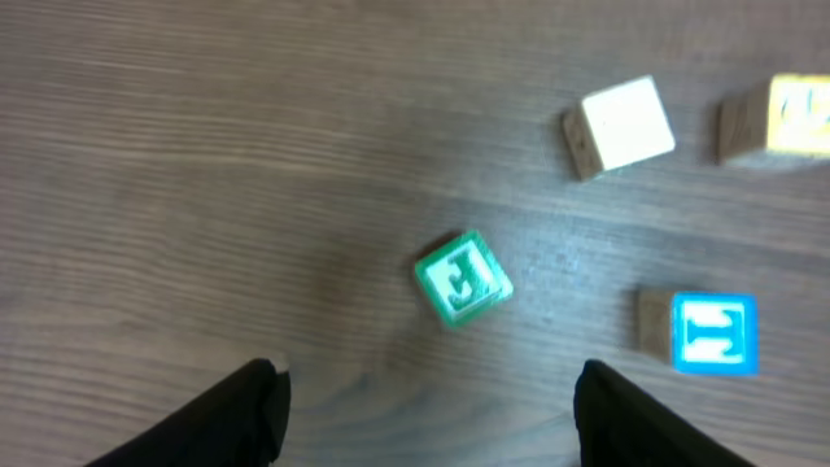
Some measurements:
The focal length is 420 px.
distance the green-topped cube at pixel (464,283) to the cream wooden cube at pixel (617,130): 8.7 centimeters
the green-topped cube at pixel (464,283) width estimate: 3.1 centimeters
the green-topped cube at pixel (464,283) camera range: 16.9 centimeters
